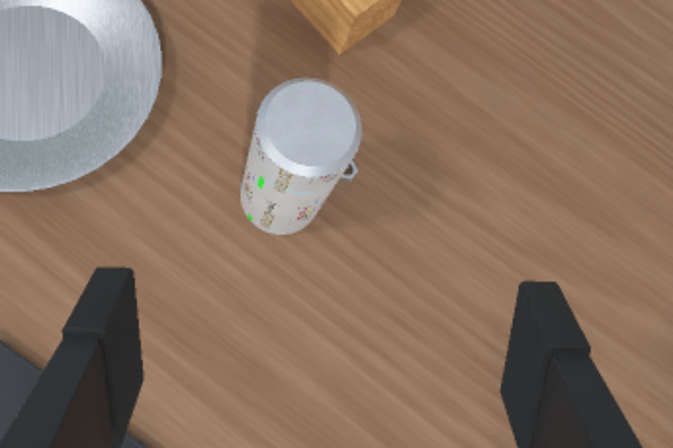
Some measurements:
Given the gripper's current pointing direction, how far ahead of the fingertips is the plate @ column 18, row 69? around 33.5 cm
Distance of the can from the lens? around 33.6 cm
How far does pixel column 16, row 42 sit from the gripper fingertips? around 40.8 cm
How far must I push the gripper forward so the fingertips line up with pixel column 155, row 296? around 25.1 cm
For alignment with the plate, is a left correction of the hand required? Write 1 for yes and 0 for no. 1
